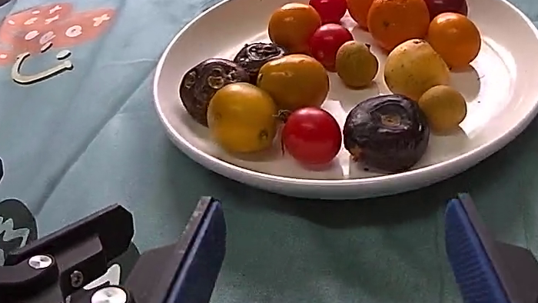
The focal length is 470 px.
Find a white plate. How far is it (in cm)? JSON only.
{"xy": [505, 88], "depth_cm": 28.4}
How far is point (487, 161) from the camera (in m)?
0.243
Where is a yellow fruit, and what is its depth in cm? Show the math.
Location: (415, 68)
Edges: (386, 84), (438, 55)
Apparent size = √((438 − 386)² + (84 − 55)²) = 60 px
Physical size ≈ 3.5 cm
Depth = focal length × physical size / apparent size = 470 × 3.5 / 60 = 27.4 cm
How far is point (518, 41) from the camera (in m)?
0.307
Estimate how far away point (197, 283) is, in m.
0.094
